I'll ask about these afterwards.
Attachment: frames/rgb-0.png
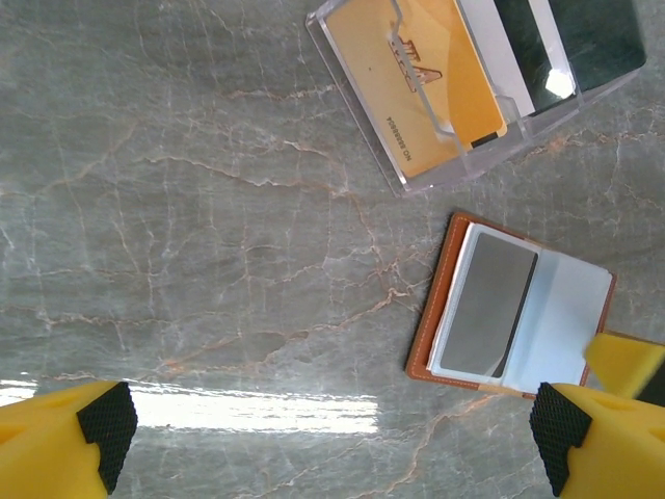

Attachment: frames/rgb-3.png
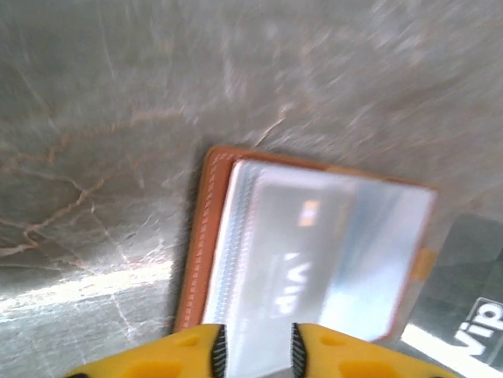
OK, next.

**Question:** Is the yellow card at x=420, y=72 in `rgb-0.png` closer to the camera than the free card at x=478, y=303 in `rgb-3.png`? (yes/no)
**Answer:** No

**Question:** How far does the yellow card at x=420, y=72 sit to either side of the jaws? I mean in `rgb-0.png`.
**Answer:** 4.1 centimeters to the right

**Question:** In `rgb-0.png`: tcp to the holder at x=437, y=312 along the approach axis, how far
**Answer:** 13.7 centimeters

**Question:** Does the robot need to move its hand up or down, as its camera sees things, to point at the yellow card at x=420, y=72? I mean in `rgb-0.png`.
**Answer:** Up

